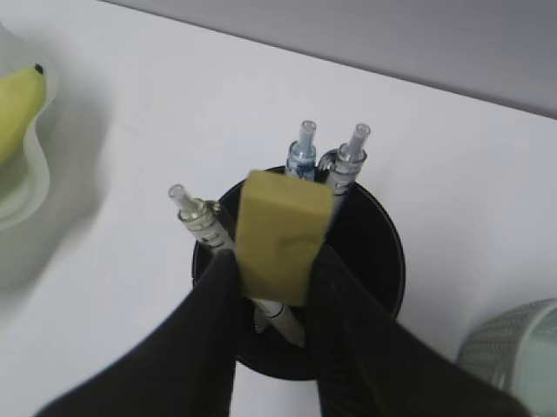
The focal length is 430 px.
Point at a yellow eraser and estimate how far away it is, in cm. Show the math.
Location: (285, 210)
Edge pixels: (237, 230), (320, 246)
Apparent span = √((320 − 237)² + (246 − 230)²) = 85 px
Physical span ≈ 2.1 cm
Distance = focal length × physical span ÷ apparent span = 430 × 2.1 ÷ 85 = 10.6 cm
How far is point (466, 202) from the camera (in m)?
0.277
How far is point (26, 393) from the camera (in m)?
0.243
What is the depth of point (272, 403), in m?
0.241
